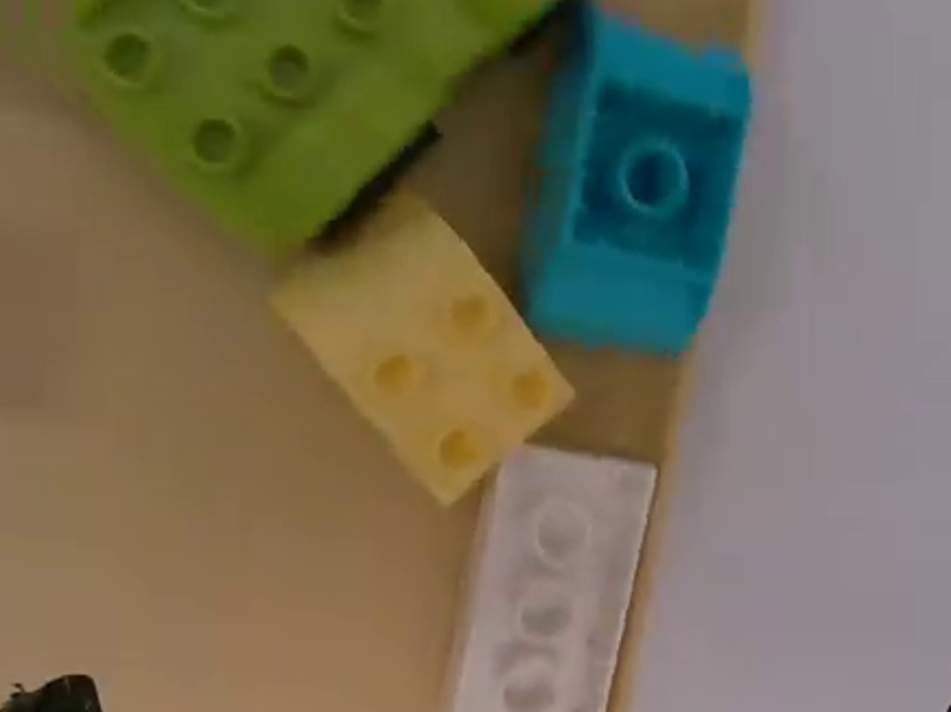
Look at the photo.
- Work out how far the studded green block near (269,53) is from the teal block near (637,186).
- Roughly 2.6in.
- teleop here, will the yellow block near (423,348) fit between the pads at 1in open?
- no
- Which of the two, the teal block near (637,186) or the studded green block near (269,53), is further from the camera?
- Probably the teal block.
